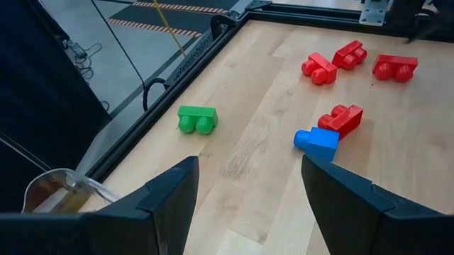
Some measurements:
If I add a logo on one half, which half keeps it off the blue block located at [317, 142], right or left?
left

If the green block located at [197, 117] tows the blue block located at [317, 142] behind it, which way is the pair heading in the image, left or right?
left

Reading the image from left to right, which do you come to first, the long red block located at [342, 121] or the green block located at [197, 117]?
the green block

